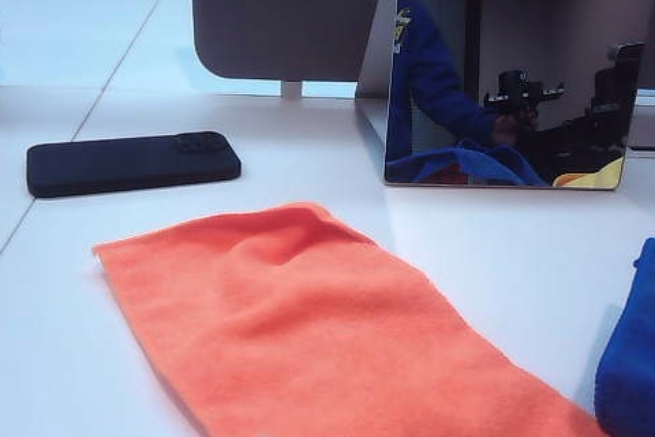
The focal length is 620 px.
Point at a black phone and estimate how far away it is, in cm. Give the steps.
Position in the image: (135, 163)
Edge pixels: (28, 172), (236, 156)
Size in the image = sqrt((236 - 28)**2 + (172 - 156)**2) = 209 px
True size ~ 16.0 cm
Distance from the camera = focal length * true size / size in the image = 620 * 16.0 / 209 = 47.5 cm
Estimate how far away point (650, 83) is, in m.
0.69
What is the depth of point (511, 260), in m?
0.42
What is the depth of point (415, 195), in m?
0.49
